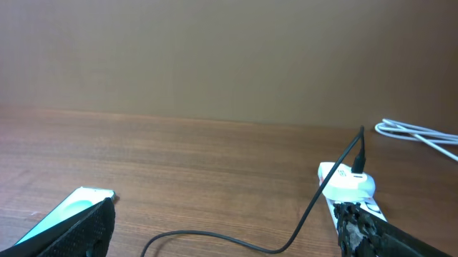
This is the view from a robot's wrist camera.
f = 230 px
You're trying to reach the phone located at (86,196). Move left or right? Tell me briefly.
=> Easy: left.
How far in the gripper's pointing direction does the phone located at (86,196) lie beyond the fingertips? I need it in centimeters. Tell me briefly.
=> Close to 20 cm.
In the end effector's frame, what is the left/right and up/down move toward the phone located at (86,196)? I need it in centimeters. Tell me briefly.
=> The gripper should go 22 cm left and 17 cm down.
